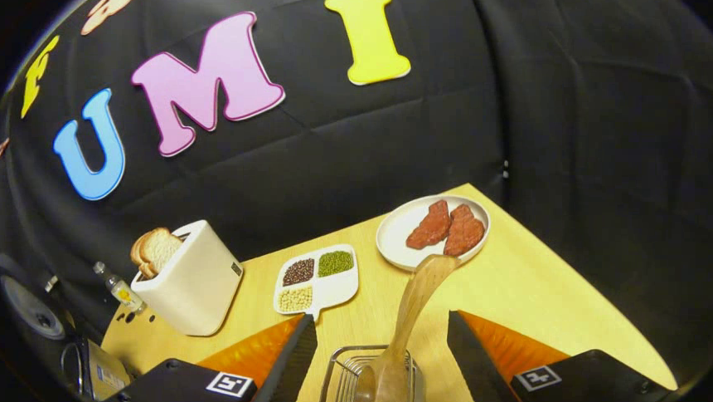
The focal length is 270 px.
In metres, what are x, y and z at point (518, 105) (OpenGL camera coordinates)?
(0.466, 0.321, -0.627)

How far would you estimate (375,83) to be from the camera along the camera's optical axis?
23.25 inches

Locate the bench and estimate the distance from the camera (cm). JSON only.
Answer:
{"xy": [550, 311], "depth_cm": 23.6}

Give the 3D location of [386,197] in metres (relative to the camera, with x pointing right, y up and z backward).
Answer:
(0.081, 0.011, -0.711)

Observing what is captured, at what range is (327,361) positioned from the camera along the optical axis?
0.29 meters

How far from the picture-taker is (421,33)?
0.56 metres

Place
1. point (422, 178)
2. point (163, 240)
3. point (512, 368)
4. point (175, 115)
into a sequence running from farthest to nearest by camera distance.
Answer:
point (422, 178), point (175, 115), point (163, 240), point (512, 368)

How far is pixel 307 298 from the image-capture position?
39.7 centimetres

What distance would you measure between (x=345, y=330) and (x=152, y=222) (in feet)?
2.05

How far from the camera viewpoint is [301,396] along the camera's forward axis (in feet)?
0.81

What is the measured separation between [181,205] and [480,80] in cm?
90.6

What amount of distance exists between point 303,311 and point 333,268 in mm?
106

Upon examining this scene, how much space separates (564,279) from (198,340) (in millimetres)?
624

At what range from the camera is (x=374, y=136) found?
0.64 meters

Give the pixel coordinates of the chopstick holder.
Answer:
(370,388)

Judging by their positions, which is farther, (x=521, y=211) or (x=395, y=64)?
(x=521, y=211)

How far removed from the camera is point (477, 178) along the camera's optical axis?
0.76 m

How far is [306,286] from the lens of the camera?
1.412ft

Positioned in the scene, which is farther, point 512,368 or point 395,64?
point 395,64

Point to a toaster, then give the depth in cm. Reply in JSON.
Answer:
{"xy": [190, 288], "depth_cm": 36.4}
